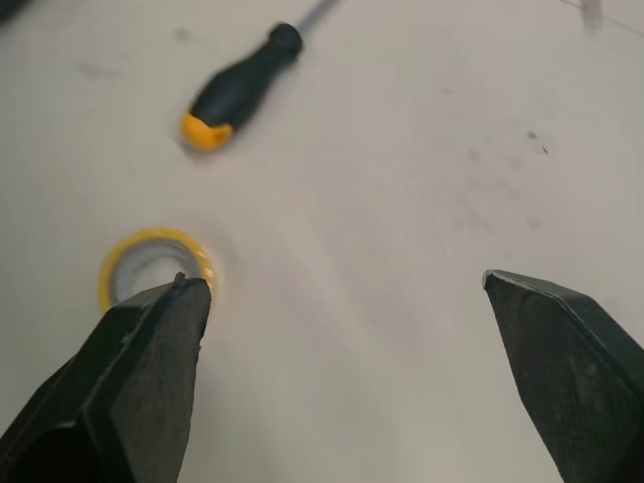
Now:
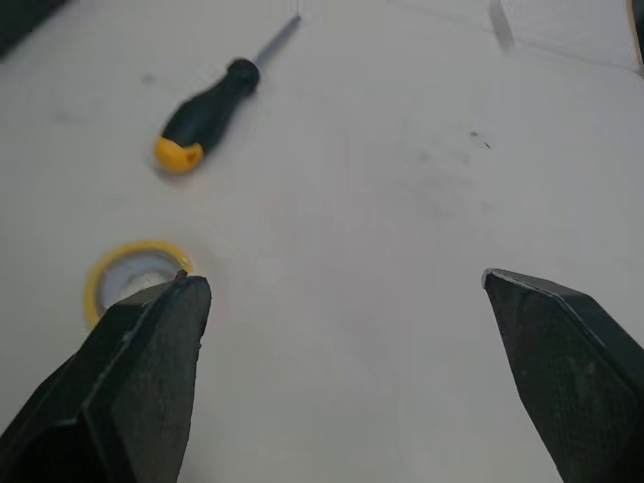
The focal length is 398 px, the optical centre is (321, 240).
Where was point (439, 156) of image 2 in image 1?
[489, 159]
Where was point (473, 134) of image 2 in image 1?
[530, 135]
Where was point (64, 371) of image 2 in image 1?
on the gripper
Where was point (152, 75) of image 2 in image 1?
[185, 31]
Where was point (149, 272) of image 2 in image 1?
[165, 262]
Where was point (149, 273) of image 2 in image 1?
[165, 263]
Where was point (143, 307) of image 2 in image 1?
on the gripper
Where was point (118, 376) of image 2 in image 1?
on the gripper
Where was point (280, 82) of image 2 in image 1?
[325, 51]
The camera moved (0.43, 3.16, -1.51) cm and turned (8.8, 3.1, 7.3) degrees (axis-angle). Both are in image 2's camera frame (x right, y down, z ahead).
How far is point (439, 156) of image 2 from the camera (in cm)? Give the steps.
Same point in image 1: (489, 159)
Lens distortion: small
Without the rotation = (489, 159) rotated by (-8.8, -3.1, -7.3) degrees = (453, 204)
Shift in y = 204 - 156 = 48 px
Pixels from centre = 204 - 240 = -36 px
Depth = (focal length × move down - pixels from centre × move ahead) / shift = (398 × 3.16 - (-36) × (-1.51)) / 48 = (1257.68 - 54.36) / 48 = 1203.32 / 48 = 25.1 cm
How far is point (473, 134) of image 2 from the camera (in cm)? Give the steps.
Same point in image 1: (530, 135)
Lens distortion: small
Without the rotation = (530, 135) rotated by (-8.8, -3.1, -7.3) degrees = (487, 177)
Shift in y = 177 - 134 = 43 px
Pixels from centre = 177 - 240 = -63 px
Depth = (focal length × move down - pixels from centre × move ahead) / shift = (398 × 3.16 - (-63) × (-1.51)) / 43 = (1257.68 - 95.13) / 43 = 1162.55 / 43 = 27.0 cm
